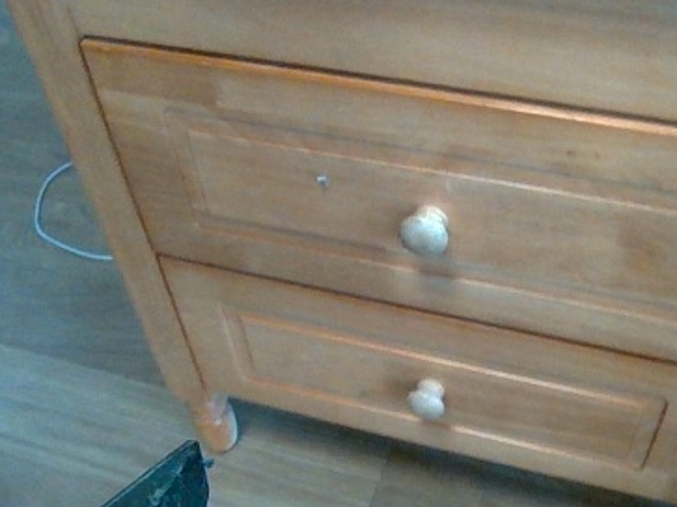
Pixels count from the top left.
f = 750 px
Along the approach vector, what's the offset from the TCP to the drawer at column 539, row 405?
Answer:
approx. 30.4 cm
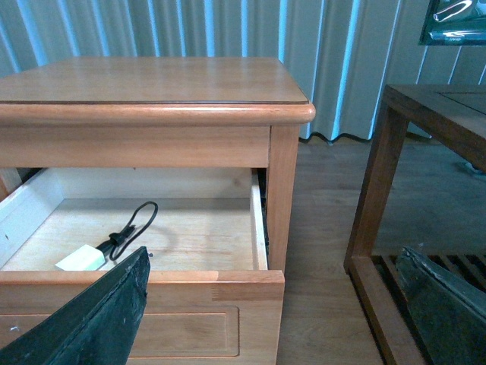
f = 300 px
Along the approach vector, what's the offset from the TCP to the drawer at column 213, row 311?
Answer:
approx. 9.9 cm
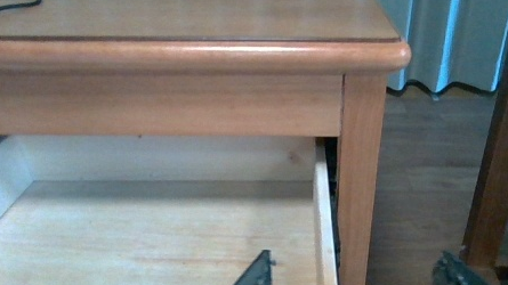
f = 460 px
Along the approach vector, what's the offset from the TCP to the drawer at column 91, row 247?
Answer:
approx. 26.5 cm
